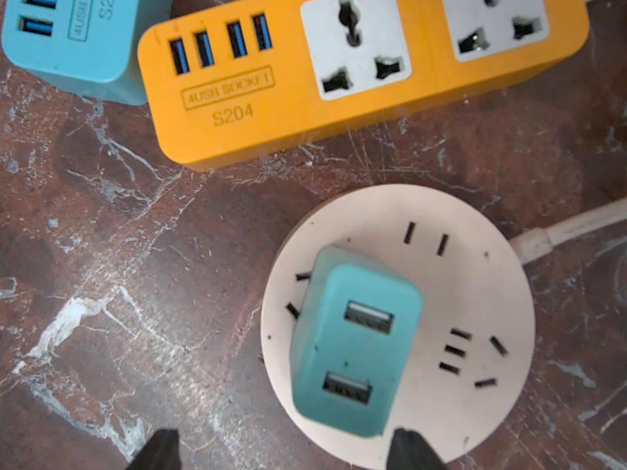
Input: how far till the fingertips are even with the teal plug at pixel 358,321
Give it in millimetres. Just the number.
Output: 18
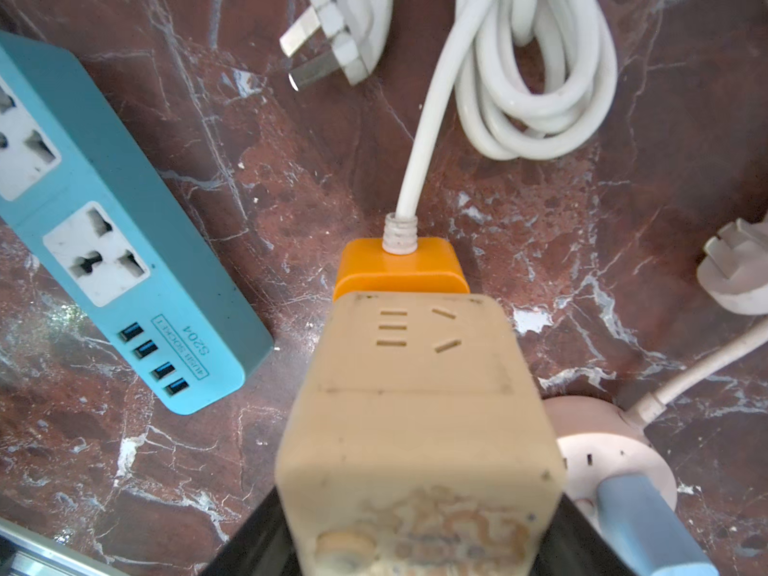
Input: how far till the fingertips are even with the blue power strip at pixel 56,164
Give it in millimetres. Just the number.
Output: 71
